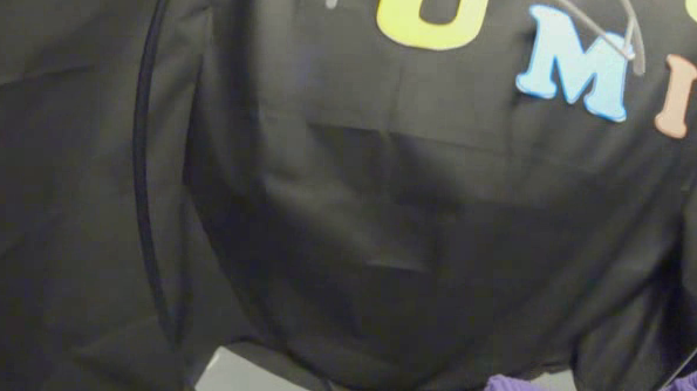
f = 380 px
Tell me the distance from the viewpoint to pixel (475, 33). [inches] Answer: I'd estimate 32.8 inches.
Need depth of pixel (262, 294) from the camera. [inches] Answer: Approximately 40.6 inches.
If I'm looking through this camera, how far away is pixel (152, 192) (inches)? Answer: It's about 36.5 inches away.
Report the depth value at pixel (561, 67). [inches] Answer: It's roughly 30.5 inches from the lens.
